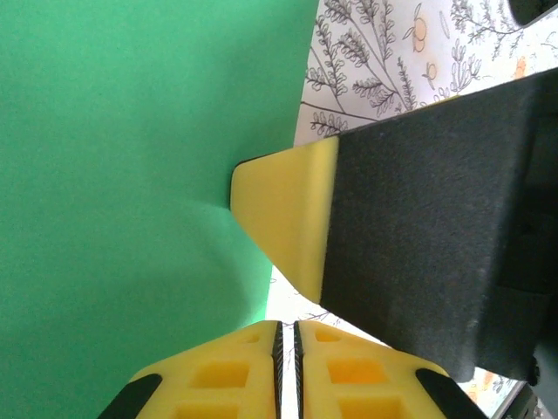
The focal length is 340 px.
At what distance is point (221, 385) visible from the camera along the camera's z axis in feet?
0.23

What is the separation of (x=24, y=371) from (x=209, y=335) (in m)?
0.04

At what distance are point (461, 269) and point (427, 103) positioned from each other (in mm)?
120

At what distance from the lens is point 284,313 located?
0.395 feet

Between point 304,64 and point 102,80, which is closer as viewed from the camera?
point 102,80

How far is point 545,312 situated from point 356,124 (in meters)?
0.09

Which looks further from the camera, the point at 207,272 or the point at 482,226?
the point at 207,272

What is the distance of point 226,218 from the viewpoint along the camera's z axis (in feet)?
0.33

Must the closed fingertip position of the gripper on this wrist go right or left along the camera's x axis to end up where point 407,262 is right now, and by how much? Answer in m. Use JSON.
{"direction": "right", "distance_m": 0.022}

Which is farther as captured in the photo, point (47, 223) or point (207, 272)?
point (207, 272)

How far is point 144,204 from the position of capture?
84mm

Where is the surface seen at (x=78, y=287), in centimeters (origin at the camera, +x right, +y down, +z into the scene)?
(-4.7, 1.8, 7.7)

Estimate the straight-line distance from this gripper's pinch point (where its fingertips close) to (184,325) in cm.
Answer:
3.0

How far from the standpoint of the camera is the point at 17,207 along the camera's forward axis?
0.07 meters

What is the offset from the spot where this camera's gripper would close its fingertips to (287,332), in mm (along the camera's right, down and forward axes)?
(0, 10, 29)

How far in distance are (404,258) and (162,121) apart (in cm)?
6.4

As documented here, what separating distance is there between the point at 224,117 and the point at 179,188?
0.02m

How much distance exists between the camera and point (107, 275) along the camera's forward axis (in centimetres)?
8.1

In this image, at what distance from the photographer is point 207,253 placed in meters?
0.10

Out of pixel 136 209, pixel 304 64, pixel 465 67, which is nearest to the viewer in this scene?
pixel 136 209

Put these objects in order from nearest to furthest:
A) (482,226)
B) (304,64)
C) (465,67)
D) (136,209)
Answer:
(482,226) → (136,209) → (304,64) → (465,67)

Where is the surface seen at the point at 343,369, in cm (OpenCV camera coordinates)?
(1.3, 3.3, 7.0)

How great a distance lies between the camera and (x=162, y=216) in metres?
0.09

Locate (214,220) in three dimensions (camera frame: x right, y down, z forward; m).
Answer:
(-0.019, 0.003, 0.097)

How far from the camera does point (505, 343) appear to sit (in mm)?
67

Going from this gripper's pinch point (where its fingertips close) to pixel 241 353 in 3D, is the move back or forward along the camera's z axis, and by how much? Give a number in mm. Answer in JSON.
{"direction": "back", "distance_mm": 23}

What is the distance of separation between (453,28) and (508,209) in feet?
0.48
